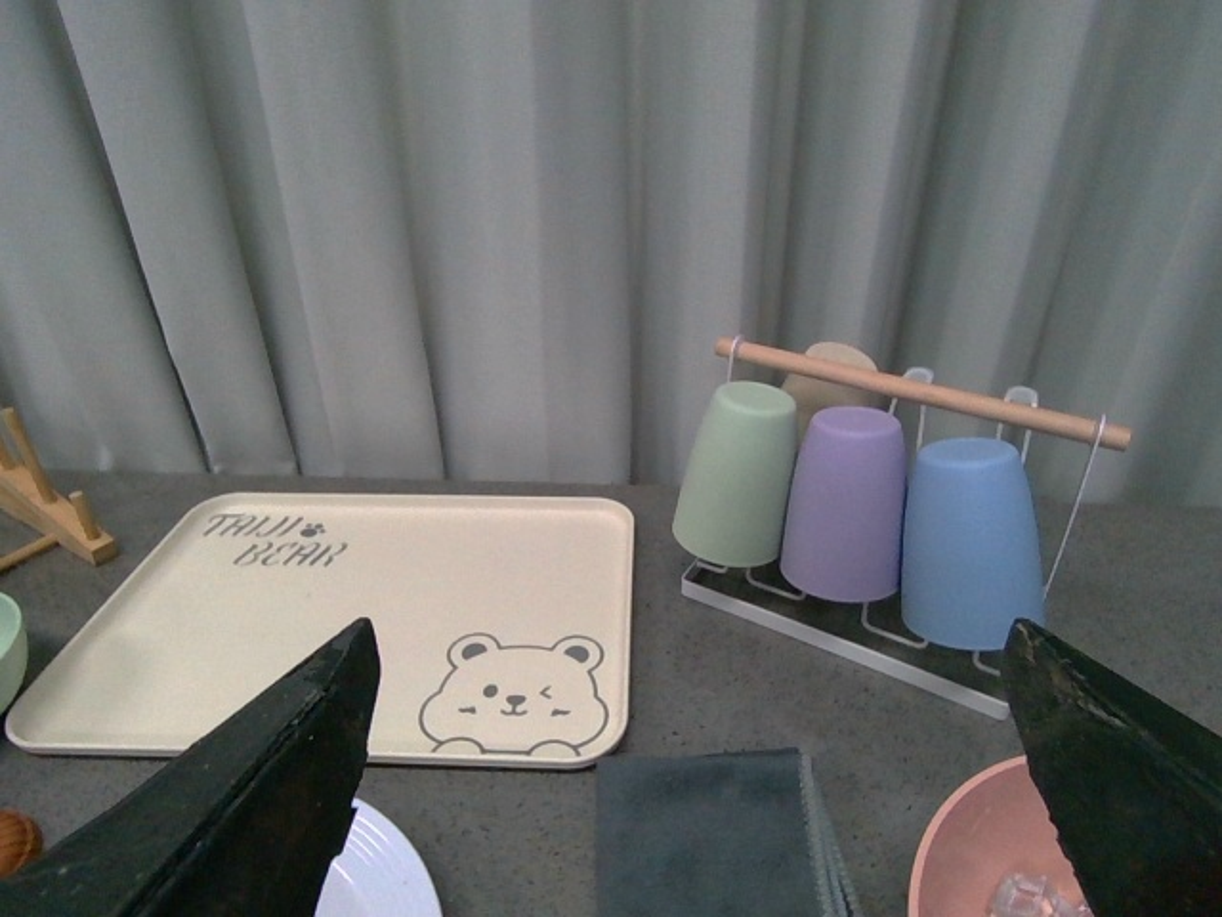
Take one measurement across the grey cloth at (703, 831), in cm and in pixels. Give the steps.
Actual span ≈ 12.1 cm
Edge pixels: (596, 831), (833, 831)
Span in the image = 833 - 596 = 237 px
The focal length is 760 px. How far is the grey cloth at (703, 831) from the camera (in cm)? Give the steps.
Depth = focal length * actual span / span in the image = 760 * 12.1 / 237 = 38.8 cm
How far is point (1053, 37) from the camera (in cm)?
51.8
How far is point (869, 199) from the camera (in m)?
0.59
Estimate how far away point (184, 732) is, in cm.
46.0
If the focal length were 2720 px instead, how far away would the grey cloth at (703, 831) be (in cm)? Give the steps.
Depth = focal length * actual span / span in the image = 2720 * 12.1 / 237 = 138.9 cm
